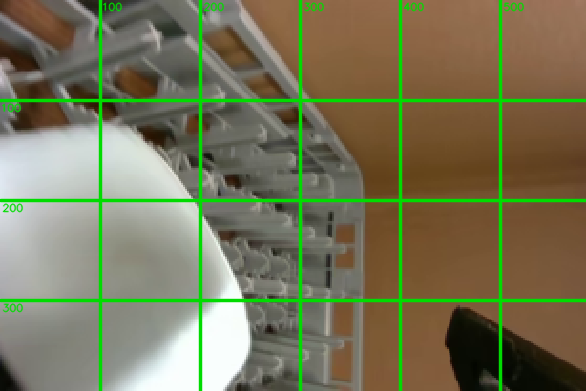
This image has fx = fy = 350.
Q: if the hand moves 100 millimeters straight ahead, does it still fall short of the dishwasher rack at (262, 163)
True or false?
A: True.
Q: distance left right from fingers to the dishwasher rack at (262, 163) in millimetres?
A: Left: 18 millimeters.
